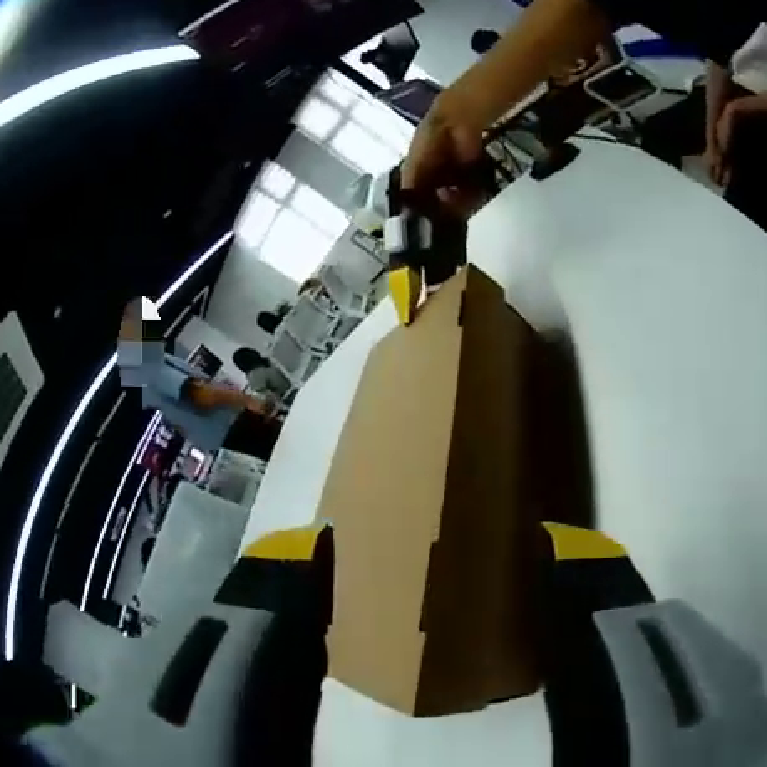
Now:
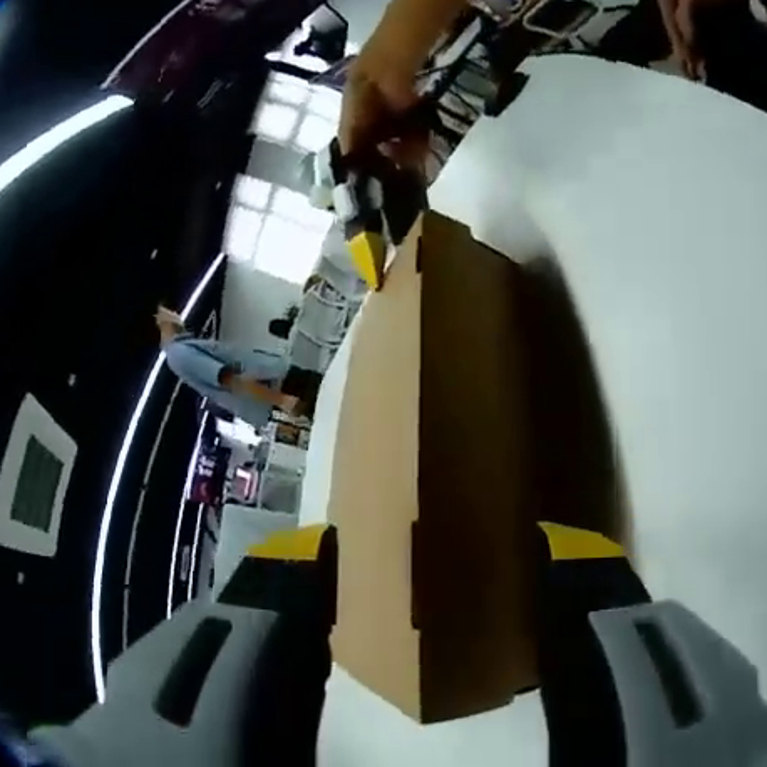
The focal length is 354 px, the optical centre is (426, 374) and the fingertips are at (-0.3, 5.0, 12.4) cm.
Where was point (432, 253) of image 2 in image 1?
[473, 310]
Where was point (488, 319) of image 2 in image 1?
[505, 376]
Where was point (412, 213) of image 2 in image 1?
[453, 261]
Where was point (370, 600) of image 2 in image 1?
[375, 603]
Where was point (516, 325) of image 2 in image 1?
[526, 385]
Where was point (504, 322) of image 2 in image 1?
[517, 381]
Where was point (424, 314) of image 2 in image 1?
[462, 364]
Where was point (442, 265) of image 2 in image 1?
[480, 323]
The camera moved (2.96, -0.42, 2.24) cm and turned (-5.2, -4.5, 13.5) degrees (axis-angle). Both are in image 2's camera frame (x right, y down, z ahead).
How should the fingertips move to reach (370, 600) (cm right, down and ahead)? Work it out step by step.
Same point in image 1: (375, 603)
Lens distortion: too large to triangulate
Depth ≈ 13.9 cm
Right of the camera ≈ -2.6 cm
Down from the camera ≈ 10.6 cm
Offset = (right, down, depth) − fingertips = (-2.6, 10.6, 13.9) − (-0.3, 5.0, 12.4) = (-2.3, 5.6, 1.5) cm
If I closed now, would that point be between the fingertips? no
